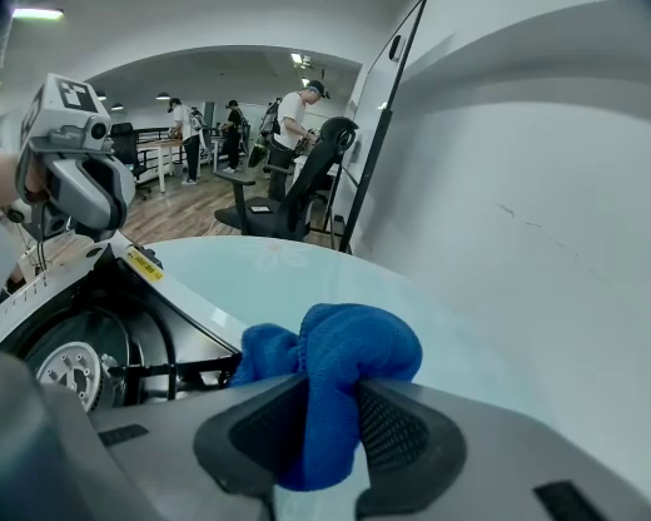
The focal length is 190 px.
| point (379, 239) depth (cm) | 123.2 |
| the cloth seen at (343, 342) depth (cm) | 9.8 |
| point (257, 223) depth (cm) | 111.4 |
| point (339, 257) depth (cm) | 41.0 |
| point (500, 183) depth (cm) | 41.0 |
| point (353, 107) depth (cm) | 213.3 |
